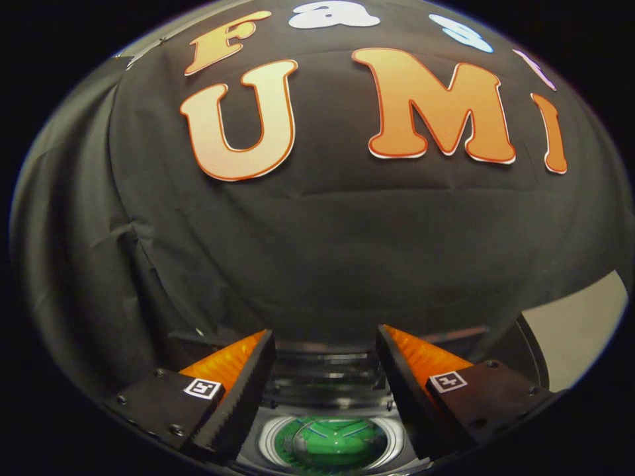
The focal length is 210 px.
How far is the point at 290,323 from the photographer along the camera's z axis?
654 millimetres

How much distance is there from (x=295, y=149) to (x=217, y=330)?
80.7 centimetres

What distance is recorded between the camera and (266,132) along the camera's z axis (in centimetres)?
39.7

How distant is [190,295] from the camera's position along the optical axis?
641 mm

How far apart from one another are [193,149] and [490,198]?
29.71 inches

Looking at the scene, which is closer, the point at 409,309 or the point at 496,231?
the point at 496,231

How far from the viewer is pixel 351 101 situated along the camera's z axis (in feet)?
1.113

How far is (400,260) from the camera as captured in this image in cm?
48.9

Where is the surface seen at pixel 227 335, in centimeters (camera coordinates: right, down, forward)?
(-37.4, 45.9, 73.5)

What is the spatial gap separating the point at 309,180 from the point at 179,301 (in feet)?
2.161

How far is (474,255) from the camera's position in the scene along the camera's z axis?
44.7 centimetres

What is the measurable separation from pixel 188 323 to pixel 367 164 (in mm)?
876

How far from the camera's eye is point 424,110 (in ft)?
1.041

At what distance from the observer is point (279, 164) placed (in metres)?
0.430

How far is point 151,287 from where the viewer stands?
552 millimetres

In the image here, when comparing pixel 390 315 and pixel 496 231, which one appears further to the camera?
pixel 390 315

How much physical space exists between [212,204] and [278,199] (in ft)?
0.616

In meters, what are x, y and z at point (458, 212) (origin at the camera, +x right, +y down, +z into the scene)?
(0.322, -0.069, 0.410)

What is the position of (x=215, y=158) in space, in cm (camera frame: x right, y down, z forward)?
(-24.9, -22.2, 44.1)

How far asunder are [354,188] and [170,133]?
0.547 metres
